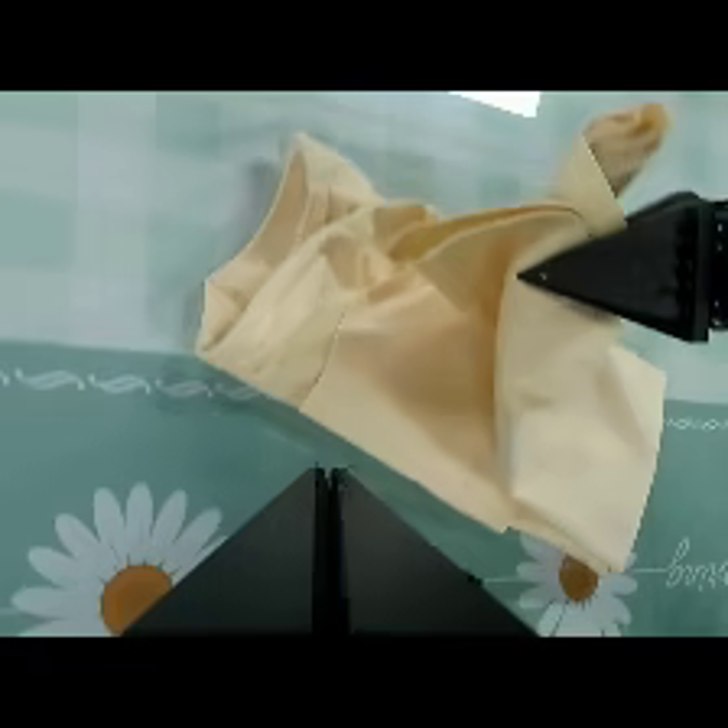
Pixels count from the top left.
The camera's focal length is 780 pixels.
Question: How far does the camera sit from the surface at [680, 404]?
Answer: Approximately 0.625 meters.

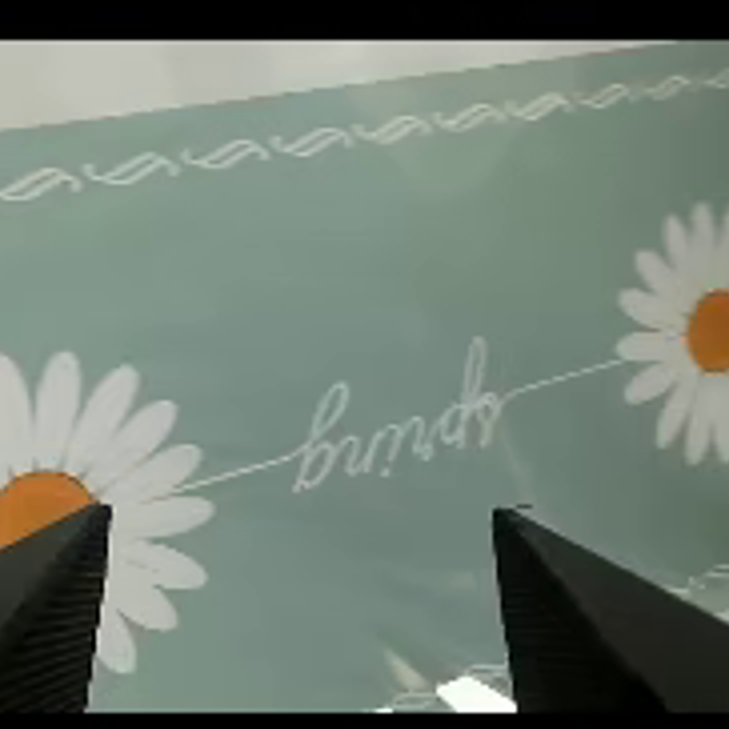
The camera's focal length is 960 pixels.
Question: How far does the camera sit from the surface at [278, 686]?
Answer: Approximately 0.362 meters.

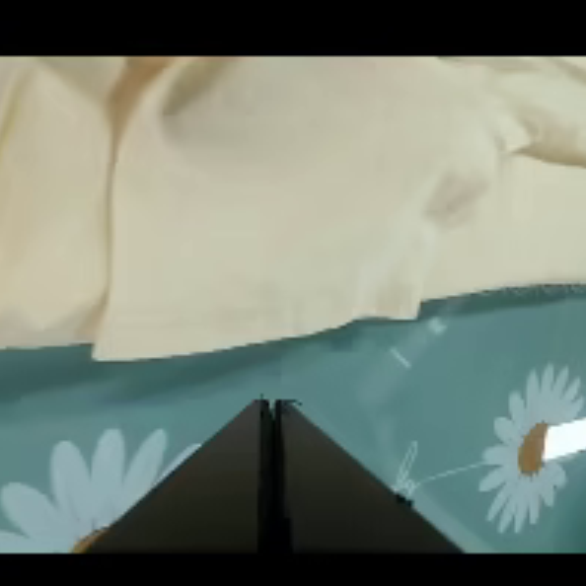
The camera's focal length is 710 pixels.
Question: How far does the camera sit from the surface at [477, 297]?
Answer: Approximately 0.410 meters.

